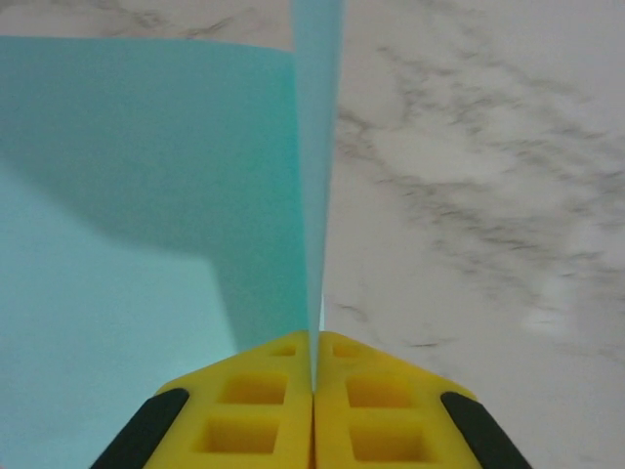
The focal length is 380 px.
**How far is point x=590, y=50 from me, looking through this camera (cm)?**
about 22.1cm

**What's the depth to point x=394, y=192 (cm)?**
about 22.1cm

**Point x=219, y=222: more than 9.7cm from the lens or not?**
yes

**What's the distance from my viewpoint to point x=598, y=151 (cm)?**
about 20.9cm

